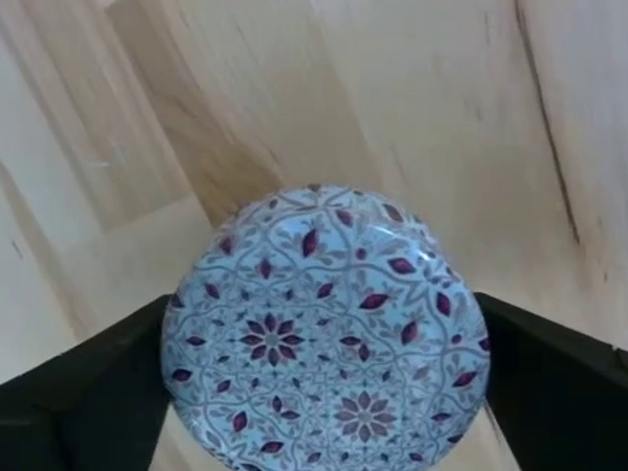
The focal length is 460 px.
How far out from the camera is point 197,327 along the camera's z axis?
80 millimetres

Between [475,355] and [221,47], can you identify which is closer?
[475,355]

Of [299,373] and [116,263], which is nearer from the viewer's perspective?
[299,373]

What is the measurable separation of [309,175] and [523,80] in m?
0.052

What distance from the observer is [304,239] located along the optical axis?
0.246ft

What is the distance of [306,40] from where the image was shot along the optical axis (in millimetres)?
102

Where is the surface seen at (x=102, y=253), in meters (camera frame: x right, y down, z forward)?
(-0.058, 0.005, 0.122)

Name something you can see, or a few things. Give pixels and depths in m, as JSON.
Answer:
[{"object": "small patterned dome", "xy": [325, 341], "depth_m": 0.080}]

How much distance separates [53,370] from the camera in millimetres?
66

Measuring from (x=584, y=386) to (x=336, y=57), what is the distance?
0.079 metres

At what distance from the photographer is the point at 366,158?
4.36 inches

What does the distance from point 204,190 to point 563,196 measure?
87 millimetres

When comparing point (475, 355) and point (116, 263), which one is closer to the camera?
point (475, 355)

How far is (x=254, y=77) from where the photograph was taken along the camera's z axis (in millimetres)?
105

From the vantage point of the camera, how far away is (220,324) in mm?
80

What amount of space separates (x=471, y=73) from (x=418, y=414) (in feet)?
0.238

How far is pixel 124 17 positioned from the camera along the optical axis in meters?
0.102

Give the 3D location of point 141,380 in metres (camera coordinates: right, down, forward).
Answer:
(-0.031, 0.026, 0.079)
